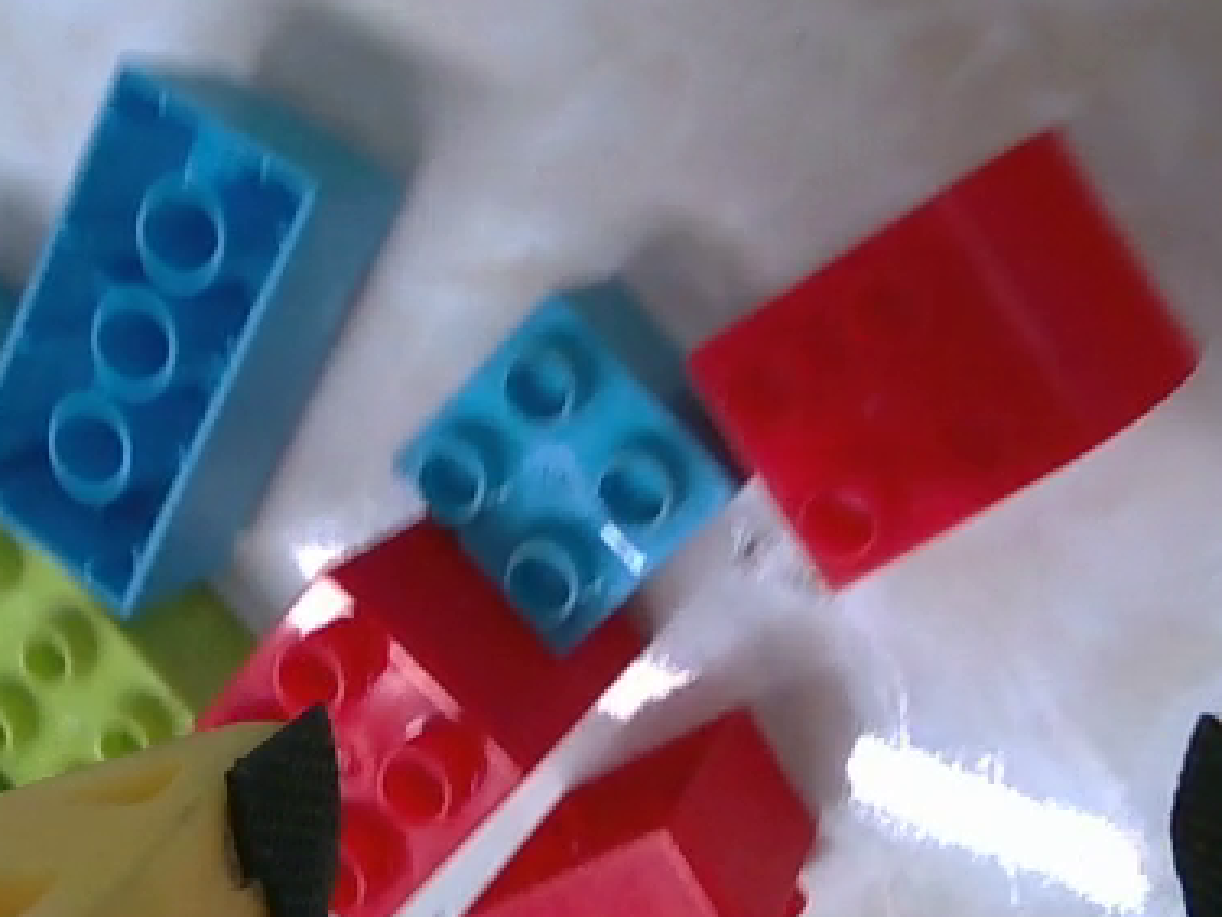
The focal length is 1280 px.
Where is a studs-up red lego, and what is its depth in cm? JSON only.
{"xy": [388, 730], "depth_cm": 13.8}
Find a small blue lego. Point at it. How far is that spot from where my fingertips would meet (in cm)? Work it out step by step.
Where the fingertips would meet: pixel (753, 786), depth: about 9.3 cm
Small blue lego: pixel (557, 463), depth: about 14.9 cm
Ahead = object depth - fingertip depth = 14.9 - 9.3 = 5.6 cm
Right of the fingertips: about -2.2 cm
Down from the fingertips: about -1.7 cm
Distance = sqrt(ahead^2 + right^2 + down^2) = sqrt(5.6^2 + (-2.2)^2 + (-1.7)^2) = 6.3 cm
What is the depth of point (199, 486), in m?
0.163
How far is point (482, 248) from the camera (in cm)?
17.0
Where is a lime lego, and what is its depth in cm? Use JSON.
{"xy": [14, 648], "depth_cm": 17.2}
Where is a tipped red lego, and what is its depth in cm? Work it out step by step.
Location: (957, 362)
Edge pixels: (763, 482), (1130, 247)
Apparent size = sqrt((1130 - 763)^2 + (482 - 247)^2) = 436 px
Real size: about 4.8 cm
Distance from the camera = focal length * real size / apparent size = 1280 * 4.8 / 436 = 14.1 cm
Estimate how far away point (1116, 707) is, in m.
0.155
